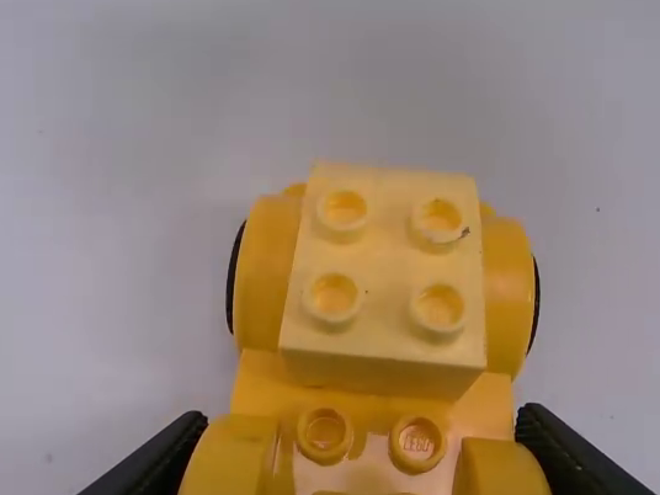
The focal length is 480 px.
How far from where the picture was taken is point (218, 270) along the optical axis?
0.120 m

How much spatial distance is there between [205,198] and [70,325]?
0.145ft

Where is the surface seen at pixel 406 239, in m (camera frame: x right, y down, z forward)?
(0.013, -0.001, 0.080)

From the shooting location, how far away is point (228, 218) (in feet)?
0.419

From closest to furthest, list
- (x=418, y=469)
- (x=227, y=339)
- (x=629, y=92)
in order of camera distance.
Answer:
1. (x=418, y=469)
2. (x=227, y=339)
3. (x=629, y=92)

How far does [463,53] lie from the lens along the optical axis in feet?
0.543

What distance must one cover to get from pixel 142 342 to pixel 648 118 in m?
0.167

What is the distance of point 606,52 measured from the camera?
0.558 feet

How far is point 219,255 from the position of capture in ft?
0.401

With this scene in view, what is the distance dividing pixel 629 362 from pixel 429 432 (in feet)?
0.209

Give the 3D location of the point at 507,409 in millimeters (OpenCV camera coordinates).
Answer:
(33, 30, 85)

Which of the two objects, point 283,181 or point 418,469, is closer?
point 418,469

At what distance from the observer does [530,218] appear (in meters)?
0.132

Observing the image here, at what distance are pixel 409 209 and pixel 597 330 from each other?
6.8 centimetres

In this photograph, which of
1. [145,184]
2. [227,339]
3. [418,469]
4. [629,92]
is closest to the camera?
[418,469]

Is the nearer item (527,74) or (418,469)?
(418,469)

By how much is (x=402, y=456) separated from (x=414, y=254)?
33 mm

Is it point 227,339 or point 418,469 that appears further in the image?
point 227,339

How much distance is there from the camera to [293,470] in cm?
8.0

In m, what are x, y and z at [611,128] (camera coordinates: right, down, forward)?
(0.091, -0.039, 0.151)

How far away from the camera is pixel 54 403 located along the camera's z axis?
0.103 m

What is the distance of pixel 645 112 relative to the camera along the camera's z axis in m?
0.155
